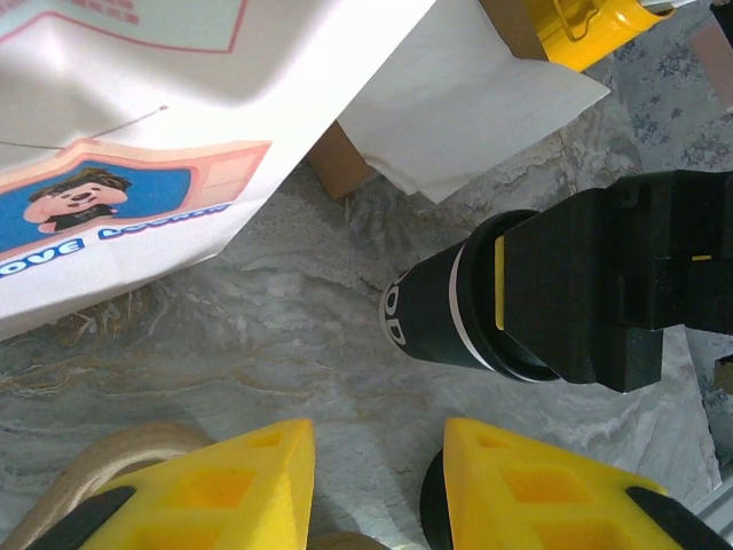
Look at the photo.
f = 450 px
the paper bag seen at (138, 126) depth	0.08 m.
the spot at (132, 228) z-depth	0.14 m.
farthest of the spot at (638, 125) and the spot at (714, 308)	The spot at (638, 125).
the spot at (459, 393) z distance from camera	0.34 m.
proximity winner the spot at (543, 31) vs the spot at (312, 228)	The spot at (312, 228).
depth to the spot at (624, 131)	0.51 m.
